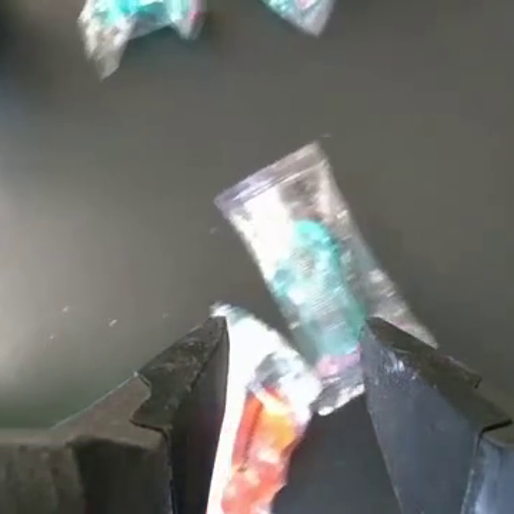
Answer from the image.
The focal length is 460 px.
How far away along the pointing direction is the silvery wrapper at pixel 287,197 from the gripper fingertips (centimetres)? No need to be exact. 6 centimetres in the pointing direction.
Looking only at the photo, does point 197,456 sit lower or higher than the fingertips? Point 197,456 is lower in the photo.
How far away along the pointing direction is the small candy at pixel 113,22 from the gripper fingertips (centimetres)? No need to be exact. 12 centimetres in the pointing direction.
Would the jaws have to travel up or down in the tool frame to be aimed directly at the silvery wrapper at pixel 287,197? Move up.
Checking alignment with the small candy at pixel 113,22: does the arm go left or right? From what I can see, left.
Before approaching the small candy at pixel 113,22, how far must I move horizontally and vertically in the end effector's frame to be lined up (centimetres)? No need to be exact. Go 7 centimetres left and 8 centimetres up.
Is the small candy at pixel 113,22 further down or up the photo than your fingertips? In the photo, the small candy at pixel 113,22 appears further up.
